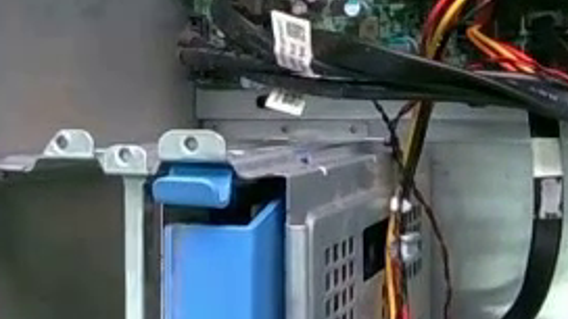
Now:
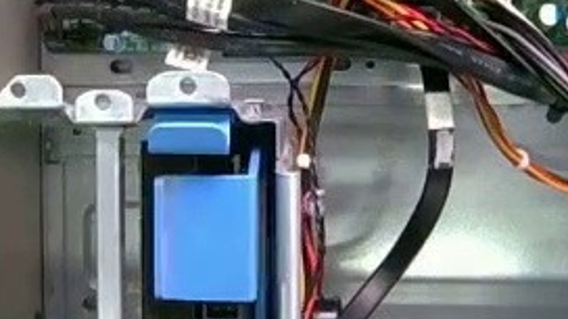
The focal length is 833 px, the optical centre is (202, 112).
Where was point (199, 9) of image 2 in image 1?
[285, 56]
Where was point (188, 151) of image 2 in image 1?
[190, 203]
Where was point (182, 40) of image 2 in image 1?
[280, 84]
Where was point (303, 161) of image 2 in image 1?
[396, 205]
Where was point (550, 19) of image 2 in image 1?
out of view
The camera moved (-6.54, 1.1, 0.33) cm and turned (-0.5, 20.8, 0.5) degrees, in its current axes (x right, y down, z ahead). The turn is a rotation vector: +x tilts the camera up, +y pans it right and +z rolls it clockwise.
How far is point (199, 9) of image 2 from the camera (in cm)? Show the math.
Match in image 1: (285, 56)
Lens distortion: small
Without the rotation = (285, 56) rotated by (0.5, -20.8, -0.5) degrees = (-24, 47)
Disparity in x = -24 − 199 = -223 px
Pixels from centre = -24 − 202 = -226 px
Depth = (focal length × move right − pixels from centre × move ahead) / disparity = (833 × (-6.54) − (-226) × 0.33) / (-223) = (-5447.82 − (-74.58)) / (-223) = -5373.24 / (-223) = 24.1 cm
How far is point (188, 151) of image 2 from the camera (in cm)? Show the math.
Match in image 1: (190, 203)
Lens distortion: small
Without the rotation = (190, 203) rotated by (0.5, -20.8, -0.5) degrees = (-127, 204)
Disparity in x = -127 − 188 = -315 px
Pixels from centre = -127 − 202 = -329 px
Depth = (focal length × move right − pixels from centre × move ahead) / disparity = (833 × (-6.54) − (-329) × 0.33) / (-315) = (-5447.82 − (-108.57)) / (-315) = -5339.25 / (-315) = 16.9 cm
